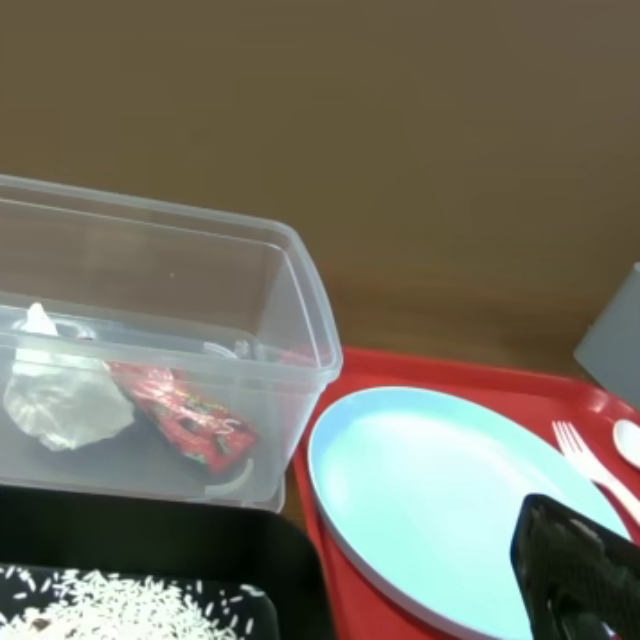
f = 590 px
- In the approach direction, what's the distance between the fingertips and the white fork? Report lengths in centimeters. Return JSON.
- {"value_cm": 25.8}
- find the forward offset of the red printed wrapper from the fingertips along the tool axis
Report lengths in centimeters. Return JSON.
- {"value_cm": 15.7}
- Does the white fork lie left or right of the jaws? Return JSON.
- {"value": "right"}
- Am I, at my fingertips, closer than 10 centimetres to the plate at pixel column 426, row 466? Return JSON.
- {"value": false}
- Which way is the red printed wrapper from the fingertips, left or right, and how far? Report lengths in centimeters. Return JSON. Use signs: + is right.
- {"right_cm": -1.1}
